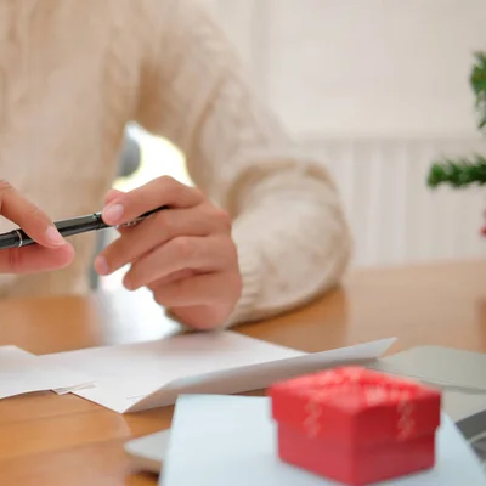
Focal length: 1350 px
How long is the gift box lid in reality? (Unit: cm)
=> 7.3
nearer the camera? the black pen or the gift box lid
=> gift box lid
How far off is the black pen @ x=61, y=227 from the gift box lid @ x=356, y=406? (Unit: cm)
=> 34.6
